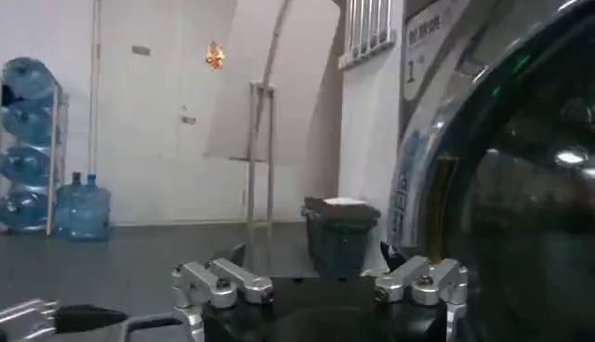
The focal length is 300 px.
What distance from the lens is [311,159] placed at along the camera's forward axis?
354.1 centimetres

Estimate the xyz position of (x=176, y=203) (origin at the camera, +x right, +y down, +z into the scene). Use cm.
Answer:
(-132.3, 31.0, 323.4)

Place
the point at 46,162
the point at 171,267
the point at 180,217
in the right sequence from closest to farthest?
1. the point at 171,267
2. the point at 46,162
3. the point at 180,217

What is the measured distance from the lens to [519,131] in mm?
336

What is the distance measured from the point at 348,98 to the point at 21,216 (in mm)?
2845

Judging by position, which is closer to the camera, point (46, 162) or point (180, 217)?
point (46, 162)

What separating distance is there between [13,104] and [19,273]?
1.563 metres

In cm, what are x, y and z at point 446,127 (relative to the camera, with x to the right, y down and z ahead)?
(16.4, -5.2, 33.5)

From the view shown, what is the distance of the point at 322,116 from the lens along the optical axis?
3.578 meters

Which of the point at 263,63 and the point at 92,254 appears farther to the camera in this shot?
the point at 92,254

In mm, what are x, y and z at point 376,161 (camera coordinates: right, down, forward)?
(502, -89, 1970)

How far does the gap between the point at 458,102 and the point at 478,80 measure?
0.028 m

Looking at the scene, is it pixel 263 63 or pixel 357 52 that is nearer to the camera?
pixel 263 63

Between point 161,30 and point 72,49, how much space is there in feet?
2.779

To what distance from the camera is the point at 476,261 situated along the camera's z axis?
0.399 m

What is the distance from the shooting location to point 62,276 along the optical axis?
169.8cm

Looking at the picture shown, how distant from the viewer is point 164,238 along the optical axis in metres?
2.689

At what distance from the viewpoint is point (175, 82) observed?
10.636 feet

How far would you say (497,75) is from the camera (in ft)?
0.970

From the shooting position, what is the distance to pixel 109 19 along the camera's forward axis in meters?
2.979

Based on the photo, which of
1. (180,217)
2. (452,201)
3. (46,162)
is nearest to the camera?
(452,201)

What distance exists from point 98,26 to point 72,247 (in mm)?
2144

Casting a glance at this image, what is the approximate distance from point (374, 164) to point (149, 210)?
2388mm
